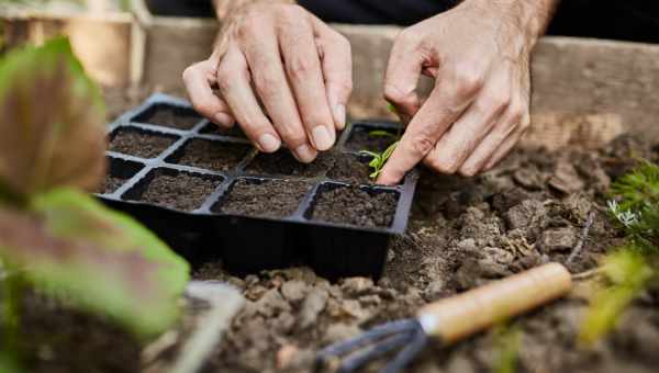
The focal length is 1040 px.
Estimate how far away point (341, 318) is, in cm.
61.5
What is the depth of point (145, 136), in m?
0.779
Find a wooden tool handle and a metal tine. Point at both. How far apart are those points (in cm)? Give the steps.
Wooden tool handle: pixel (493, 302), depth ≈ 56.3 cm
Metal tine: pixel (367, 338), depth ≈ 56.2 cm
Difference in the image plane ≈ 7.1 cm
Depth difference = 56.3 - 56.2 = 0.1 cm
Straight-line distance = sqrt(difference in the image plane^2 + depth difference^2) = sqrt(7.1^2 + 0.1^2) = 7.1 cm
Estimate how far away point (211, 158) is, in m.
0.741
